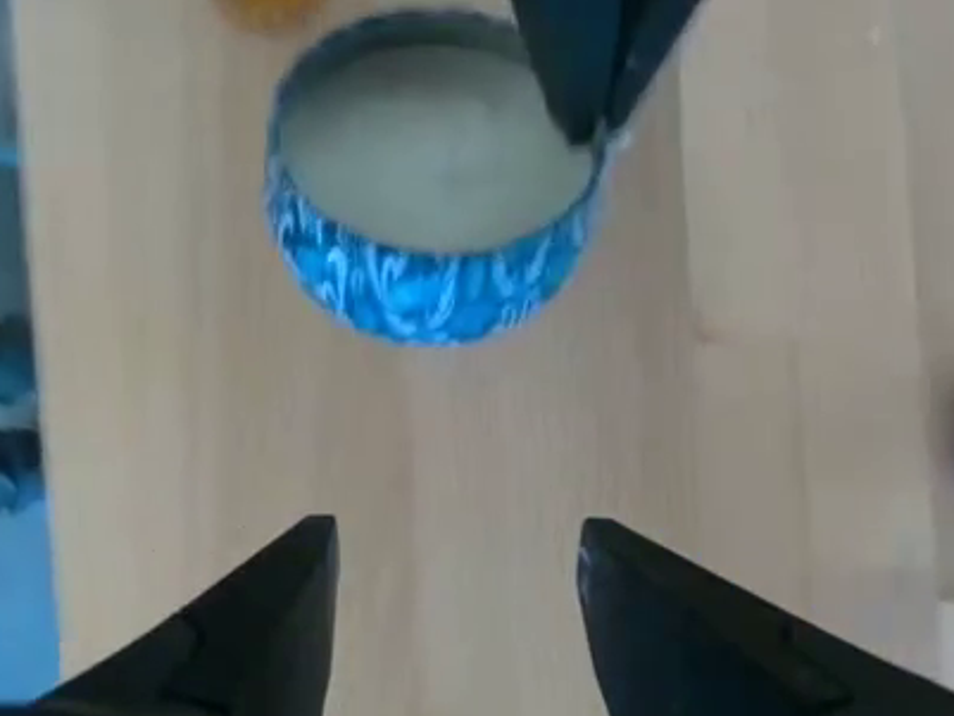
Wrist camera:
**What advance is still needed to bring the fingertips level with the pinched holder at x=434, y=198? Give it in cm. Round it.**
5 cm

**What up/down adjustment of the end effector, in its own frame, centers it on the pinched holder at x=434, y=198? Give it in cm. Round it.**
up 4 cm

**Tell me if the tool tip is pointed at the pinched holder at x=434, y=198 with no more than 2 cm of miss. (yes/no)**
no

